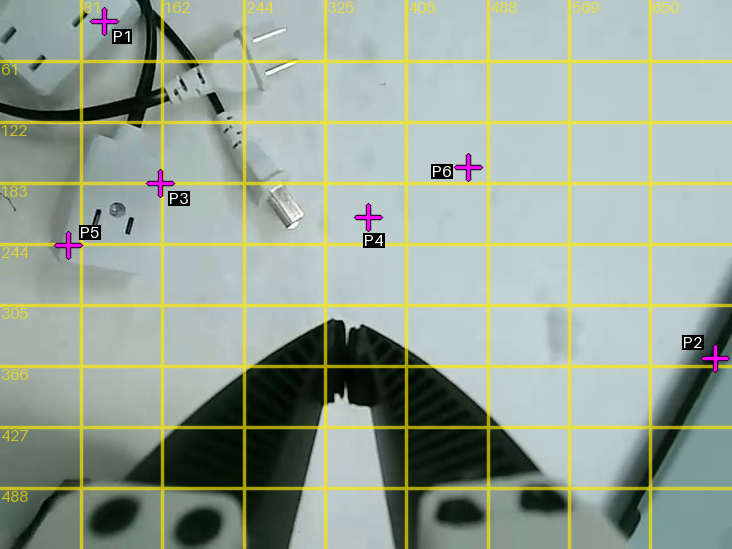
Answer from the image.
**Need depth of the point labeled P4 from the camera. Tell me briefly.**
The depth of the point labeled P4 is 228 mm.

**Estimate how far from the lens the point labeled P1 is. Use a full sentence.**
Seen from the camera, the point labeled P1 lies at a depth of 179 mm.

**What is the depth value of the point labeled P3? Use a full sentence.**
Seen from the camera, the point labeled P3 lies at a depth of 197 mm.

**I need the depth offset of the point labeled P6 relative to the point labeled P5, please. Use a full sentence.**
From the viewpoint, the point labeled P6 is farther than the point labeled P5 by approximately 48 mm.

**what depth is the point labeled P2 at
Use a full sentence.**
The camera sees the point labeled P2 at a depth of 274 mm.

